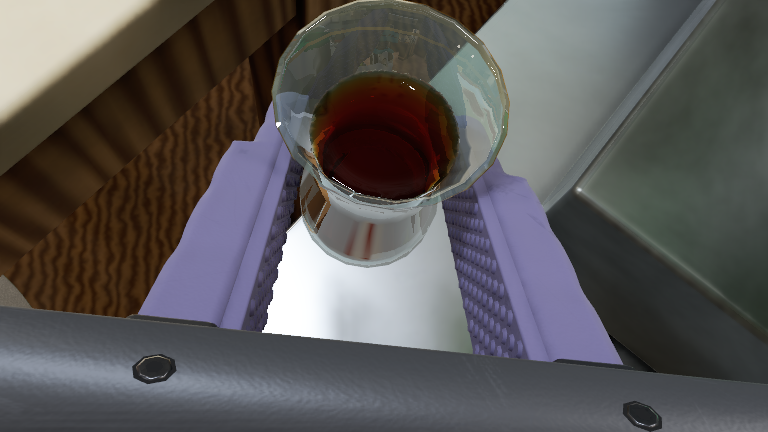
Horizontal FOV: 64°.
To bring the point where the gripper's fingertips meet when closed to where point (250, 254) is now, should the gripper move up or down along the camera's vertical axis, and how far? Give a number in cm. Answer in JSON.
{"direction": "down", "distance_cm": 3.3}

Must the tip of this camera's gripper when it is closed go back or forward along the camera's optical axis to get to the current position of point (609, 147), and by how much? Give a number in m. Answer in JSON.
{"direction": "forward", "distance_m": 0.062}

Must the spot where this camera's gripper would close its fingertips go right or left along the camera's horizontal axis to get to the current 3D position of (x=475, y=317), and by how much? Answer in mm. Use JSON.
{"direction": "right", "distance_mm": 23}

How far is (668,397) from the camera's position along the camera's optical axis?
0.08 m

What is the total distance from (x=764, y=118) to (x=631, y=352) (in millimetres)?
136

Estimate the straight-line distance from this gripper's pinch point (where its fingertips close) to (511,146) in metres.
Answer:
0.18

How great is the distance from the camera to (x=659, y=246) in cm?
25.5

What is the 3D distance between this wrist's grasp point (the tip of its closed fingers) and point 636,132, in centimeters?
13.1

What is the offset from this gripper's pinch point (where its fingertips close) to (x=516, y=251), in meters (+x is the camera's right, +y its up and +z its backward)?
(0.030, -0.033, 0.079)

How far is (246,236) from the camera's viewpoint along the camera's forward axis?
11.8 centimetres

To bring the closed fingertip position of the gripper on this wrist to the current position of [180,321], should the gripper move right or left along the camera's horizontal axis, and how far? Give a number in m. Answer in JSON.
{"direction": "left", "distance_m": 0.027}

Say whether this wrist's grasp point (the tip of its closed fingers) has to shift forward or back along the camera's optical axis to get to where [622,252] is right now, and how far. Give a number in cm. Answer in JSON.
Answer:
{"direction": "forward", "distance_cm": 6.1}

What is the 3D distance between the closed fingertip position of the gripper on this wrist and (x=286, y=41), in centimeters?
32.1

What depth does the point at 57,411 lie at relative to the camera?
0.209 feet

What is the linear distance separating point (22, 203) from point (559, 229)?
285 millimetres

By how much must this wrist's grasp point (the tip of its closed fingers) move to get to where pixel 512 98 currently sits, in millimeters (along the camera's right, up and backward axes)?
(82, 47, -175)

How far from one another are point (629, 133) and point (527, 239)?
163 mm

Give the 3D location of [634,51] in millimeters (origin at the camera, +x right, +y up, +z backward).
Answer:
(164, 107, -405)

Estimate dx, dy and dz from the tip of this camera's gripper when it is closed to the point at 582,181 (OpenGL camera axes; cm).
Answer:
(8.7, -1.1, -5.5)

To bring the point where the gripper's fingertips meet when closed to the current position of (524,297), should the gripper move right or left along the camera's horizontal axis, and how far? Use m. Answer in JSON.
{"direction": "right", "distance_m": 0.029}
